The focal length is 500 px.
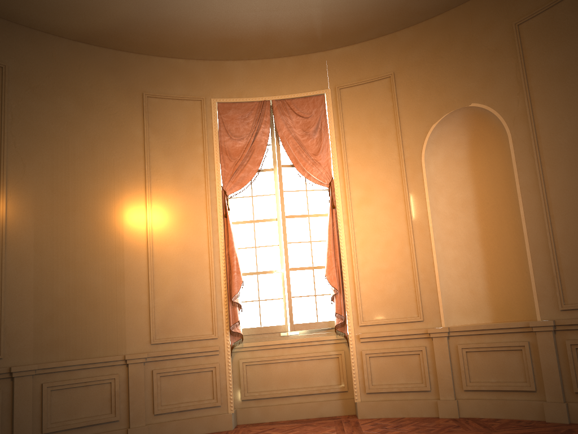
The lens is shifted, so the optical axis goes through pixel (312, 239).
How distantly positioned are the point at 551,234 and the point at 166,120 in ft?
13.9

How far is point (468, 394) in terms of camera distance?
196 inches

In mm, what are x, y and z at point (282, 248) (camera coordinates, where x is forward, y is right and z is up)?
(5915, -350, -104)

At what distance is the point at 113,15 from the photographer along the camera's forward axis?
5.05 meters

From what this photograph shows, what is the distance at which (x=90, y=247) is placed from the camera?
5.13 meters

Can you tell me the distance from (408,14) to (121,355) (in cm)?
471

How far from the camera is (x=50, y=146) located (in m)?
5.06

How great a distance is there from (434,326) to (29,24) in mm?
5165

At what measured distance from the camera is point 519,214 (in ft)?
16.7

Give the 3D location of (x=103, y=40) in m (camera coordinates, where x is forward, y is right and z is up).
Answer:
(5.47, -2.28, 2.17)

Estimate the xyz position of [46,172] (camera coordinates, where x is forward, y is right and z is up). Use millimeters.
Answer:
(4990, -2653, 672)

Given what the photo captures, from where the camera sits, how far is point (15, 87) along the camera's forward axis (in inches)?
194

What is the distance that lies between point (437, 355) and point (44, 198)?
4.24m

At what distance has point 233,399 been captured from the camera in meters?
5.66

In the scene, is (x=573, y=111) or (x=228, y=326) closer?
(x=573, y=111)

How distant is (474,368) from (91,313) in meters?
3.87

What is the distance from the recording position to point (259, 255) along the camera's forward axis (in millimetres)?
5925

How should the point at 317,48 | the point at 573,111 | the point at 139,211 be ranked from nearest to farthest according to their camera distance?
the point at 573,111
the point at 139,211
the point at 317,48

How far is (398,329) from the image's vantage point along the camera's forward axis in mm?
5360

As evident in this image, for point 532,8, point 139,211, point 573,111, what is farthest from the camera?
point 139,211

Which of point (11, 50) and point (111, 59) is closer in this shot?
point (11, 50)

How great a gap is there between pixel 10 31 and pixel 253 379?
4.40 metres

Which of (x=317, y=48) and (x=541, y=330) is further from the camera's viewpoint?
(x=317, y=48)
